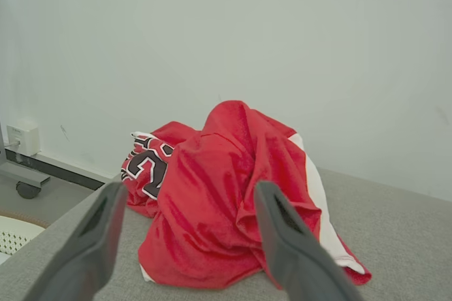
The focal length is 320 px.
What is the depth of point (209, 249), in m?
0.25
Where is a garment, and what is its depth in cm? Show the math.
Location: (192, 170)
Edges: (242, 102), (247, 275)
Size in the image = √((247 - 242)² + (275 - 102)²) = 173 px
Physical size ≈ 15.8 cm
Depth = focal length · physical size / size in the image = 320 · 15.8 / 173 = 29.2 cm
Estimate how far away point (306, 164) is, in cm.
34.3
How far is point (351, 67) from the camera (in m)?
0.60
